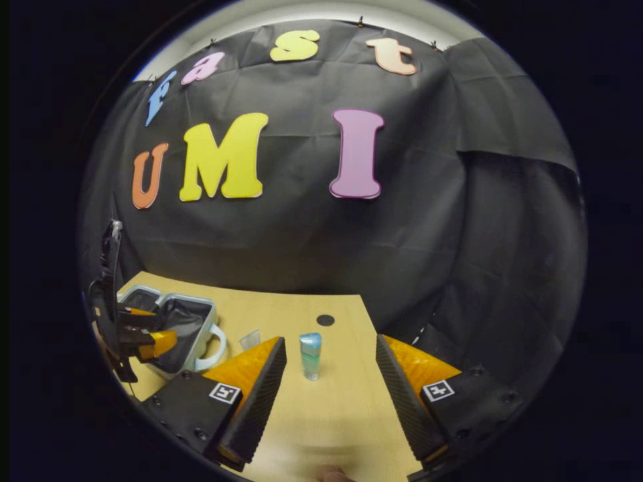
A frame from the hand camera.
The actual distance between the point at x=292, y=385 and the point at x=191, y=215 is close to 68.4 centimetres.
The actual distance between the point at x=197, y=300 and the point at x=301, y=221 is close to 43.3 centimetres.
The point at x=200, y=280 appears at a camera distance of 73.5 centimetres.
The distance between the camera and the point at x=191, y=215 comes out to 65.4 centimetres.
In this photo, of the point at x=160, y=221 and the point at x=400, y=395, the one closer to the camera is the point at x=400, y=395.
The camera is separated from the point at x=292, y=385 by 34.7 centimetres.
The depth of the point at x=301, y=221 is 63.7 centimetres.
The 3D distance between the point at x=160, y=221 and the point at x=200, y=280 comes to 32.8 centimetres.
